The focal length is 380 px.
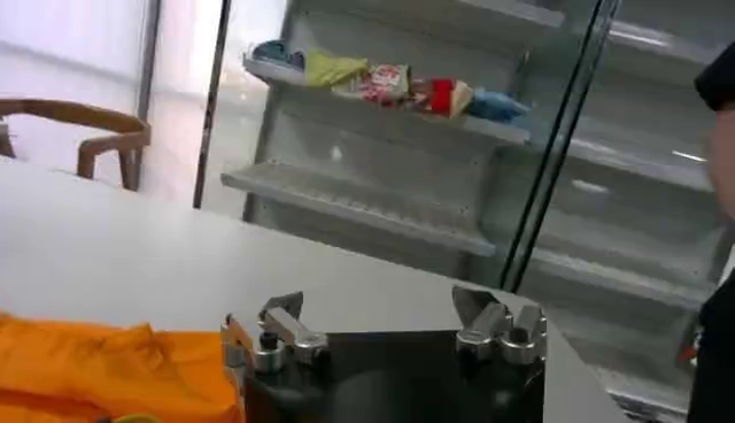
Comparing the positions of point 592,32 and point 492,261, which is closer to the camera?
point 592,32

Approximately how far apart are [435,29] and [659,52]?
69.6 cm

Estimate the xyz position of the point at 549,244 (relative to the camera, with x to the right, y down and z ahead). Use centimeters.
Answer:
(60.6, 8.6, 129.4)

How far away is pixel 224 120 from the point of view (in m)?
1.146

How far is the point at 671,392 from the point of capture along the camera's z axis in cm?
131.9

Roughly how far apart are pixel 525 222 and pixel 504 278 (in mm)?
174

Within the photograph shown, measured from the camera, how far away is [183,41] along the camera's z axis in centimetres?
171.5

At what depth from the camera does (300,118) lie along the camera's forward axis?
59.40 inches

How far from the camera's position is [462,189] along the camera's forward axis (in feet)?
4.958

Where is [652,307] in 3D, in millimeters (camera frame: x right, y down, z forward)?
(1094, 344, 1466)

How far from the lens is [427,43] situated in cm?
143.2

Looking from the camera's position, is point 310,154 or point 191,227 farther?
point 310,154

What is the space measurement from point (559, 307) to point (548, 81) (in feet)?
2.757

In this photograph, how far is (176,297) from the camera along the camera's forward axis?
38.7 centimetres

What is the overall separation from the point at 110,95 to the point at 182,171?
0.495 m

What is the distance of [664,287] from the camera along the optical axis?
1.198 meters

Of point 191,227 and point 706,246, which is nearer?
point 191,227

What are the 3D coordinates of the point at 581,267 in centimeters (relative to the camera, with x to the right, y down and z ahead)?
(66.9, 15.4, 120.5)

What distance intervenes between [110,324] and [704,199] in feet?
5.912

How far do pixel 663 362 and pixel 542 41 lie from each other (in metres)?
1.262

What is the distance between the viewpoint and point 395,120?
1.471 m

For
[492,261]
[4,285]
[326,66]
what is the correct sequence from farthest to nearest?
[492,261]
[326,66]
[4,285]

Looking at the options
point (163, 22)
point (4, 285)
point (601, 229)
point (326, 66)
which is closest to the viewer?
point (4, 285)
